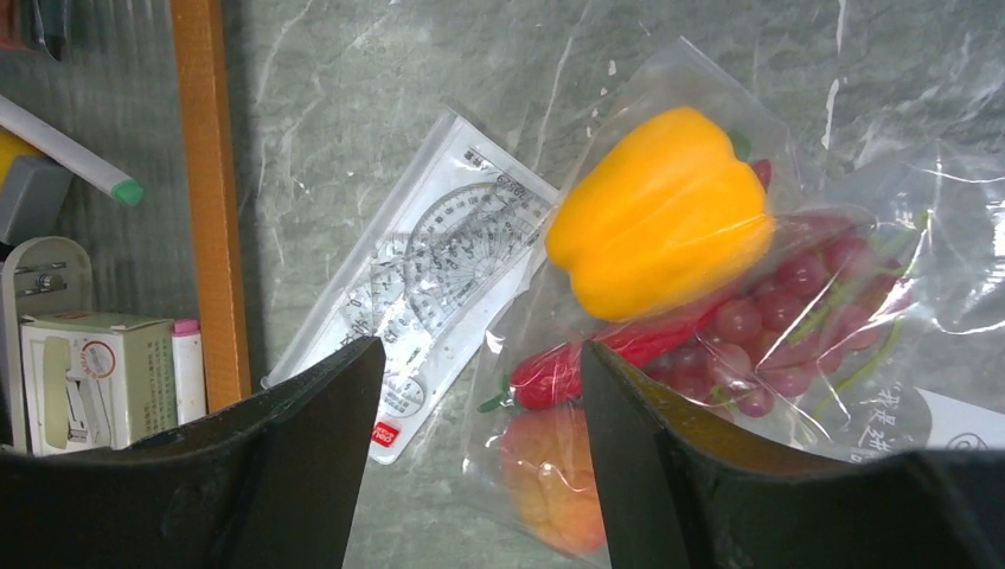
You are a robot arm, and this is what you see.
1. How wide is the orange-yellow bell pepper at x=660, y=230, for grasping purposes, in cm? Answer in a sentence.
To fit around the orange-yellow bell pepper at x=660, y=230, the fingers should spread 7 centimetres.
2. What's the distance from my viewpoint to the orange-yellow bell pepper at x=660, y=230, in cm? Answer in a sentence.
The distance between the lens and the orange-yellow bell pepper at x=660, y=230 is 18 centimetres.
